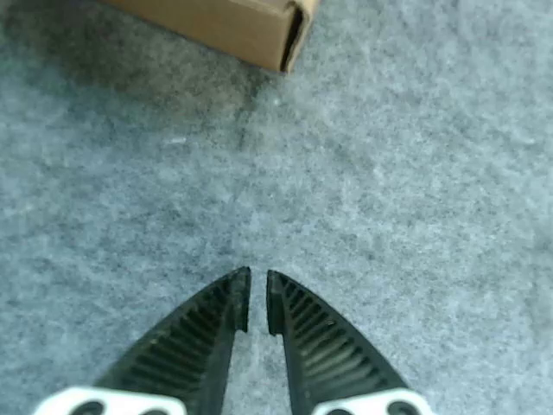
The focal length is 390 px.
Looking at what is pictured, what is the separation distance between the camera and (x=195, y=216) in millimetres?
128

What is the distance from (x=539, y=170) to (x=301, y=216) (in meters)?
0.089

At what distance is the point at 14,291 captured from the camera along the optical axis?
0.120m

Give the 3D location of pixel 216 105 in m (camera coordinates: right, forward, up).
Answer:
(-0.023, 0.132, 0.035)

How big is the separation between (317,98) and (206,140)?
41 millimetres

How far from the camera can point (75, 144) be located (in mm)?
126

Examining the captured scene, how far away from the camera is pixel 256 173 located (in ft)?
0.430

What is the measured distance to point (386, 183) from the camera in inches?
5.30

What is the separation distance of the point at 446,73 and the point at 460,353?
3.87 inches

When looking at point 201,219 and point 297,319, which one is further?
point 201,219

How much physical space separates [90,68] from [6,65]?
2.6 cm

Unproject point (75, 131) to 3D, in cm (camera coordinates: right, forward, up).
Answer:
(-6.8, 12.7, 2.5)

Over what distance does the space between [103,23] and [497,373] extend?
179 mm

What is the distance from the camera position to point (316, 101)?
135mm

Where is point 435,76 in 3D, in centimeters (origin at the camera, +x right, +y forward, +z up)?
(5.4, 14.1, 4.7)

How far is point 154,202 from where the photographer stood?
12.7 cm

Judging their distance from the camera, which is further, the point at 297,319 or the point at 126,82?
the point at 126,82

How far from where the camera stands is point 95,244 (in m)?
0.124

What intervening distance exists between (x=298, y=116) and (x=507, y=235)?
0.085 meters

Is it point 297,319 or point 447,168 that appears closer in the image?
point 297,319

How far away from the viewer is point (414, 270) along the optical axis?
0.134m
